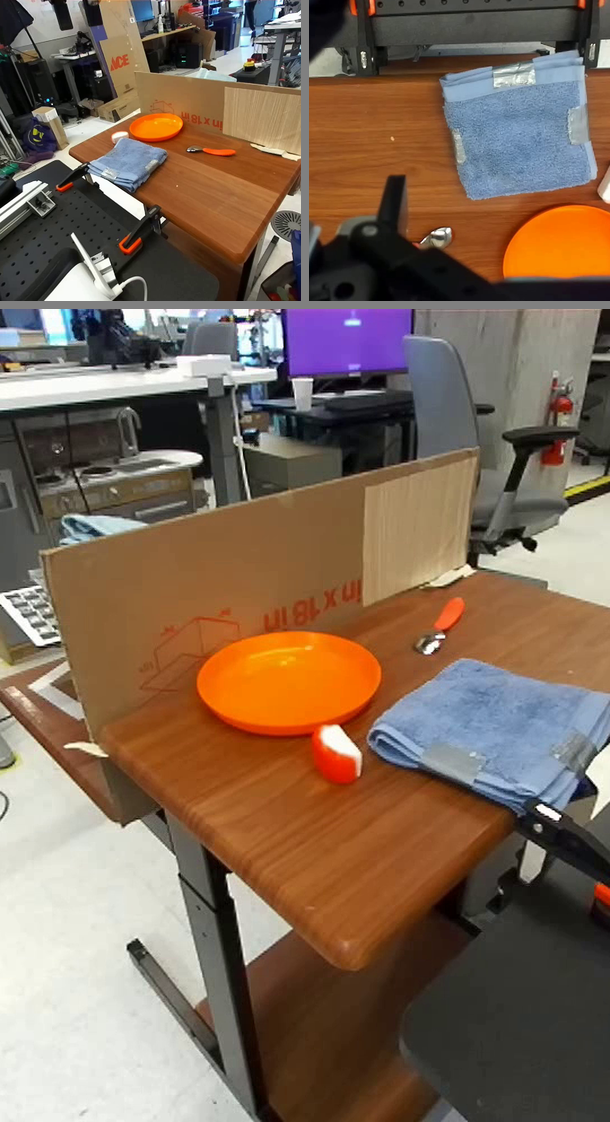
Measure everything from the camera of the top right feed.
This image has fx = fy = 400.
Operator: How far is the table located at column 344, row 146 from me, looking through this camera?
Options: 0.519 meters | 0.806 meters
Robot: 0.519 meters
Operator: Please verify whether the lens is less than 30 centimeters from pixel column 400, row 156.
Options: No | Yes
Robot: No
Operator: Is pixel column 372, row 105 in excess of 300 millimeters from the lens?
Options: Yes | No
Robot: Yes
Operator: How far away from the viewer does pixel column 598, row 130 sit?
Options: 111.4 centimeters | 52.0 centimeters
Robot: 52.0 centimeters
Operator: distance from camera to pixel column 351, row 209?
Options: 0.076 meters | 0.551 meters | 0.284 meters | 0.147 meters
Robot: 0.551 meters
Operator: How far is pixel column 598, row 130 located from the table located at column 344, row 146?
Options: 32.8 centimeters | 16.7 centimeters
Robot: 32.8 centimeters
